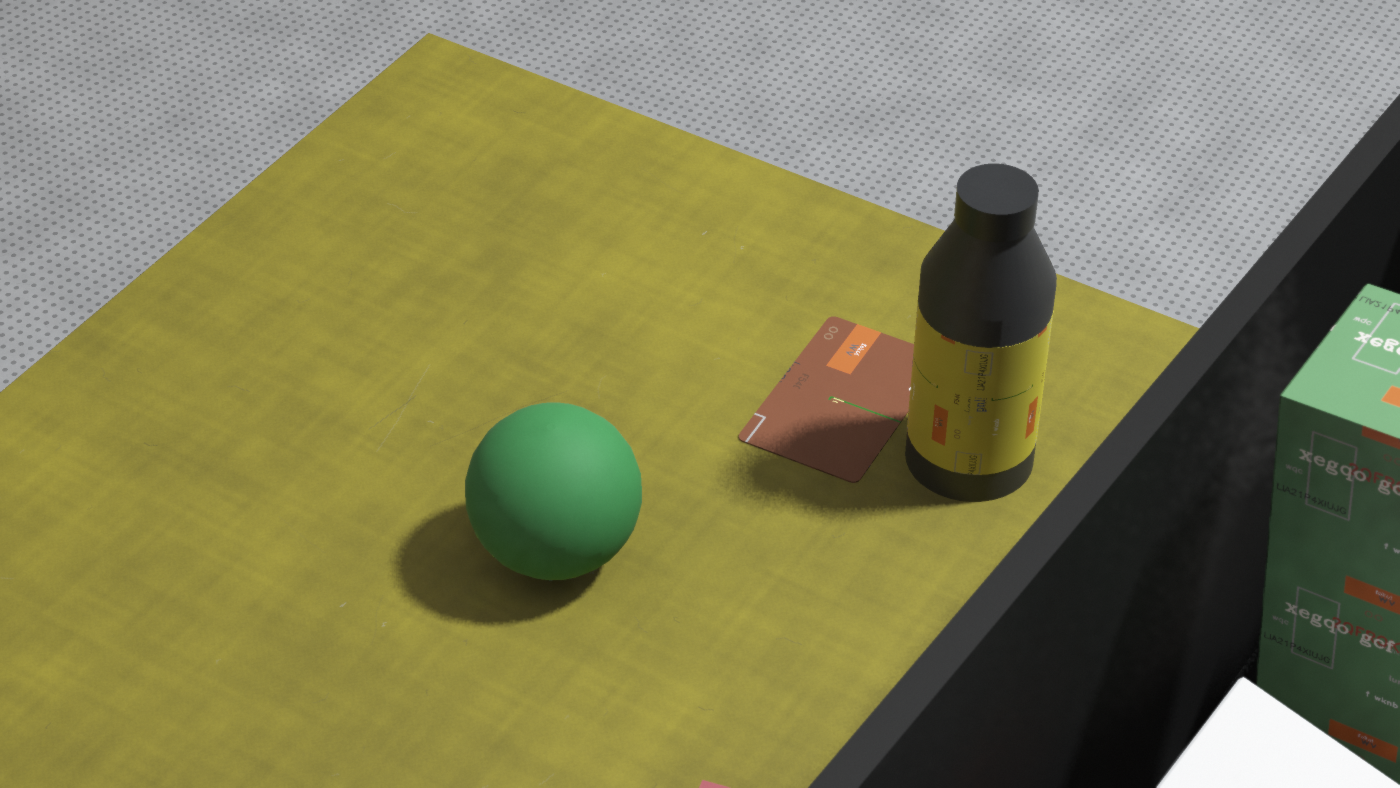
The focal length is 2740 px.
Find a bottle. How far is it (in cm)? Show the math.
Pixel: (981, 341)
Edge pixels: (916, 324), (1049, 340)
Size in the image = sqrt((1049 - 916)^2 + (340 - 324)^2) = 134 px
True size ≈ 5.0 cm
Depth = focal length * true size / size in the image = 2740 * 5.0 / 134 = 102.2 cm
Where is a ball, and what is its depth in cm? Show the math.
Pixel: (553, 491)
Edge pixels: (465, 491), (641, 491)
Size in the image = 641 - 465 = 176 px
True size ≈ 6.5 cm
Depth = focal length * true size / size in the image = 2740 * 6.5 / 176 = 101.2 cm
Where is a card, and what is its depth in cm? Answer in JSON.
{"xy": [837, 401], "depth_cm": 111.7}
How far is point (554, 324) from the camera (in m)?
1.151
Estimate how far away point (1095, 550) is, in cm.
78.4
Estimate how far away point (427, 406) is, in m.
1.113
